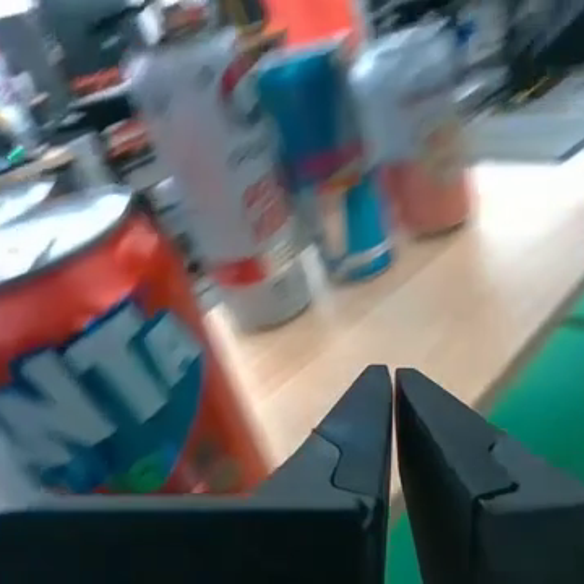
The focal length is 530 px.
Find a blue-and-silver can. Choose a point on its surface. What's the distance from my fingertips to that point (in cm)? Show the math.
Where the fingertips would meet: pixel (392, 388), depth ≈ 11.0 cm
Blue-and-silver can: pixel (309, 103), depth ≈ 27.2 cm
Forward = object depth - fingertip depth = 27.2 - 11.0 = 16.2 cm
Right of the fingertips ≈ -2.8 cm
Down from the fingertips ≈ -12.0 cm
Total distance = √(forward² + right² + down²) = √(16.2² + (-2.8)² + (-12.0)²) = 20.4 cm
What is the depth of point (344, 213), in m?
0.302
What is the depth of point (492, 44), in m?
4.539
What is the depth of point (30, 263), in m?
0.115
